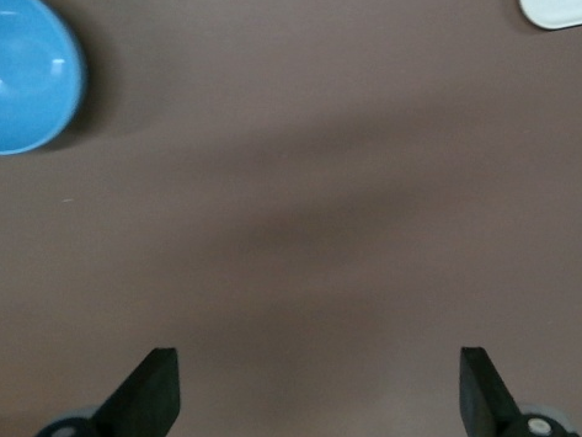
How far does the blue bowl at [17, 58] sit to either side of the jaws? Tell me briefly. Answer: Roughly 26.8 centimetres left for the blue bowl at [17, 58].
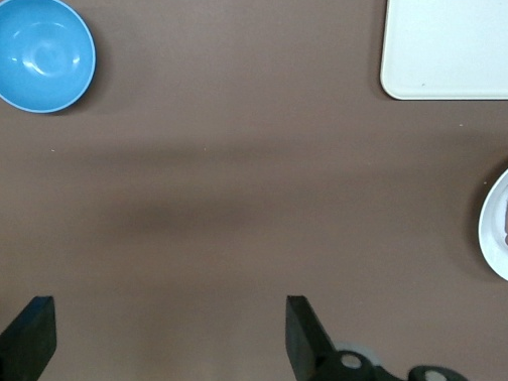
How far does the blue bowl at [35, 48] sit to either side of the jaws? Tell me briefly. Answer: Roughly 19.2 centimetres left for the blue bowl at [35, 48].
